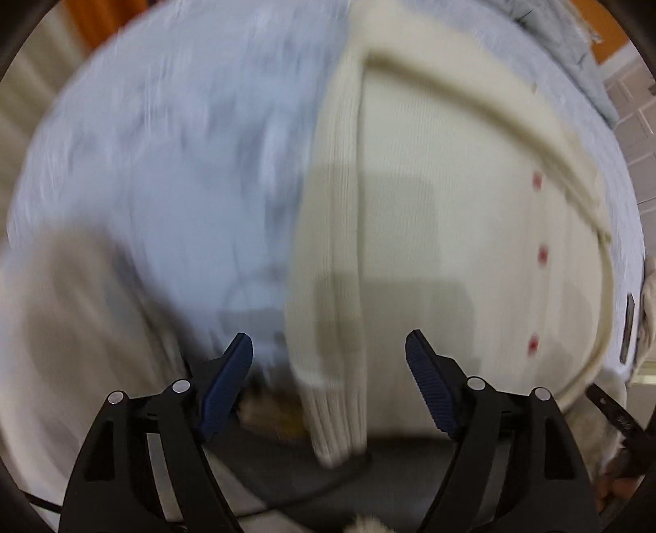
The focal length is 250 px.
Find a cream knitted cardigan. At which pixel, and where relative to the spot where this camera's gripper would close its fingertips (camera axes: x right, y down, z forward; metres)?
(431, 226), offset (0.073, -0.063, 0.035)

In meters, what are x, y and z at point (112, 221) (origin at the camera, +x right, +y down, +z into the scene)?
(-0.160, -0.033, 0.135)

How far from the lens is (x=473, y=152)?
182 millimetres

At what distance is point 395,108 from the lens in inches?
6.86

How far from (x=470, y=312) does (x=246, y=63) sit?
285 mm

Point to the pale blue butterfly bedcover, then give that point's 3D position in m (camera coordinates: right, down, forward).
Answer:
[184, 163], at (-0.101, -0.073, 0.148)

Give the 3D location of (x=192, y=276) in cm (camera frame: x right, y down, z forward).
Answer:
(-8.4, 0.6, 14.1)

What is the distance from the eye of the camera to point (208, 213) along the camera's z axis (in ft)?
0.484

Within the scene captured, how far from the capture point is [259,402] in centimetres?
14.0

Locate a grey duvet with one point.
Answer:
(574, 41)

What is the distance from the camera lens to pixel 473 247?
17.1 cm

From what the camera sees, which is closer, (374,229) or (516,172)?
(374,229)

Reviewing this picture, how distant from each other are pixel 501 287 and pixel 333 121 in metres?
0.185

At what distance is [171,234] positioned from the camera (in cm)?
14.2

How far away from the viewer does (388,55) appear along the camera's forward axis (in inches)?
6.81

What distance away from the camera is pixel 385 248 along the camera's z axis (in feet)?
0.528

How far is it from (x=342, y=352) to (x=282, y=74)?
221mm

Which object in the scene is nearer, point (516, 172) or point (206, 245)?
point (206, 245)

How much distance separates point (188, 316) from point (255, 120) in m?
0.145
